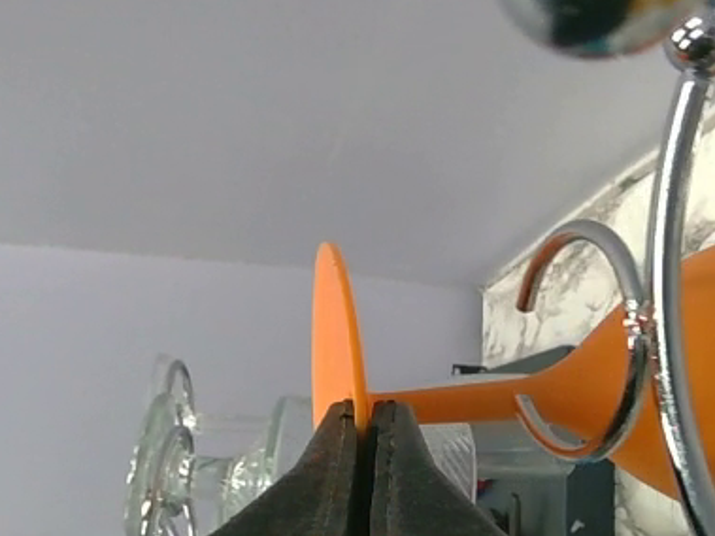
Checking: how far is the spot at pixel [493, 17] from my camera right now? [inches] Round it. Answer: 18
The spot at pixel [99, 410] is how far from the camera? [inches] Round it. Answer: 33
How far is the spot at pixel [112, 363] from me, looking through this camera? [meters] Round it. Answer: 0.86
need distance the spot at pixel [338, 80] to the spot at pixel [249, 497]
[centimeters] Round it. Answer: 36
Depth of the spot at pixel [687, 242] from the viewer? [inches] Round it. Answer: 20
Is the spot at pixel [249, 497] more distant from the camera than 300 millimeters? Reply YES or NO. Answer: NO
